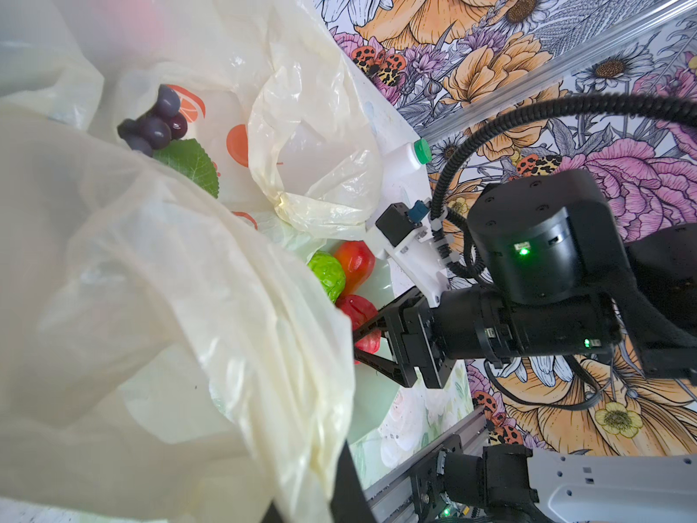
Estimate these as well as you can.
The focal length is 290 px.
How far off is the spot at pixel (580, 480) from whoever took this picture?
0.37 m
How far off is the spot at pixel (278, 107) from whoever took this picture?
0.23 m
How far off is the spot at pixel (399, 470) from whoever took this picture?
0.43 m
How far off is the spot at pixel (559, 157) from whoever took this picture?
0.76 m
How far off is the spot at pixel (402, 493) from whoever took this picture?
0.42 m
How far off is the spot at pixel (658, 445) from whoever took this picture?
0.62 m
